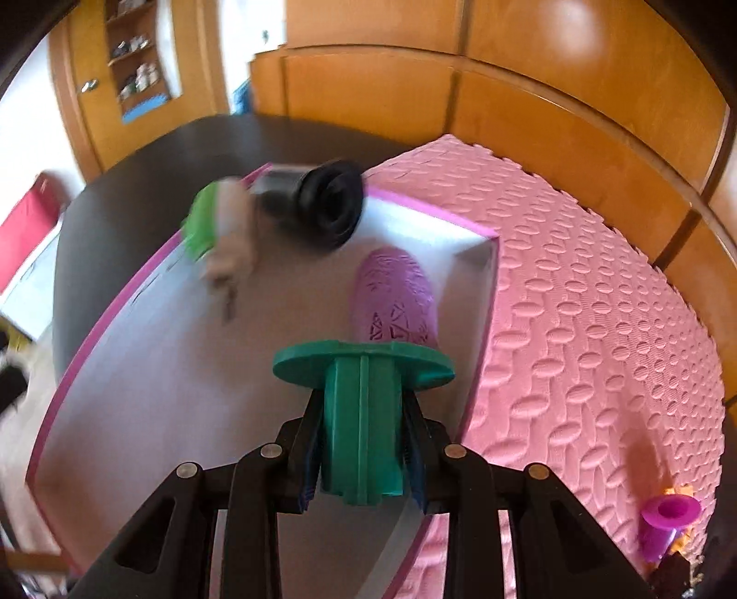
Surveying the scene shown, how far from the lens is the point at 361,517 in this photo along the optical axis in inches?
3.94

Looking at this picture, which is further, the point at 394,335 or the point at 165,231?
the point at 165,231

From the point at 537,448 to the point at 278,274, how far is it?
0.593 ft

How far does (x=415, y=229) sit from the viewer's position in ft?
0.595

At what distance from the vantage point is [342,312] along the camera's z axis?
6.08 inches

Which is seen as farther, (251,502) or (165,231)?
(165,231)

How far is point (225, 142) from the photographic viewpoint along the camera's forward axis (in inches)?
15.89

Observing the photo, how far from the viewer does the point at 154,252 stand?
0.223 metres

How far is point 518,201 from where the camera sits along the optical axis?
0.797 feet

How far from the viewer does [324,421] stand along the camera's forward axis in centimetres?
9.0

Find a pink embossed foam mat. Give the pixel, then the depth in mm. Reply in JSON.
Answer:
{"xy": [599, 295], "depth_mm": 181}

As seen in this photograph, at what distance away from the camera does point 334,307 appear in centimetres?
15.6

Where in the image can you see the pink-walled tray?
(479, 318)

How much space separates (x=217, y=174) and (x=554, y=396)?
43.9cm

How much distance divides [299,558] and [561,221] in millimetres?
351

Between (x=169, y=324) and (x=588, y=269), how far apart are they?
13.24 inches

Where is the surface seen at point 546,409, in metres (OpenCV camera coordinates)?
(0.105, 0.051, 0.131)

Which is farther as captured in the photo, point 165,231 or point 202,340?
point 165,231

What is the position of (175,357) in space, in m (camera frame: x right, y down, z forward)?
(-0.105, 0.021, 0.132)
